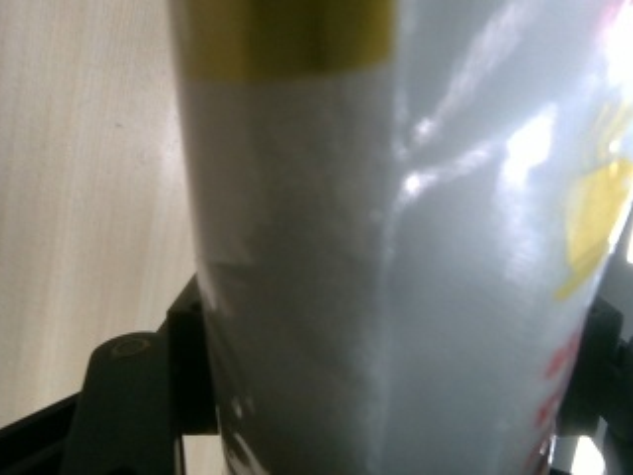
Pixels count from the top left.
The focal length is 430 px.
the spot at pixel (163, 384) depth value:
2.5 in
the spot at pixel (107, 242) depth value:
8.0 in
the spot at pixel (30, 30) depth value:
5.8 in
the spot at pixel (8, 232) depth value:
6.1 in
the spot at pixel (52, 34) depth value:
6.1 in
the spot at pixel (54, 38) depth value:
6.1 in
